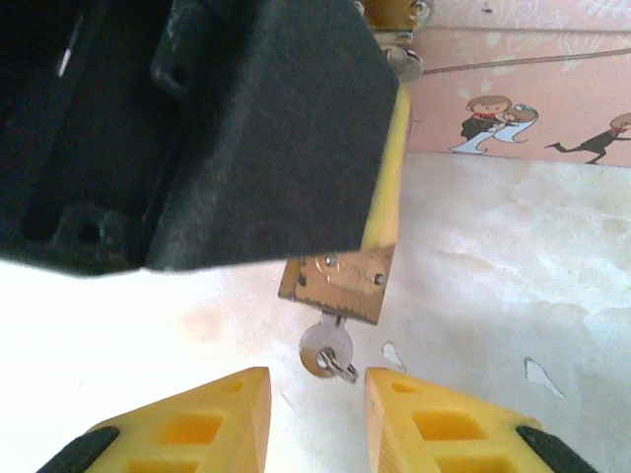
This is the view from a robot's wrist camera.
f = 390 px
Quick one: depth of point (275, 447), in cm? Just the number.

14.2

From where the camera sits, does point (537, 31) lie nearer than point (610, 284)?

yep

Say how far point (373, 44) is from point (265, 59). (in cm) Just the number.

2.5

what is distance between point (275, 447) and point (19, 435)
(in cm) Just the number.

10.3

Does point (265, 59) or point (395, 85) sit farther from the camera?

point (395, 85)

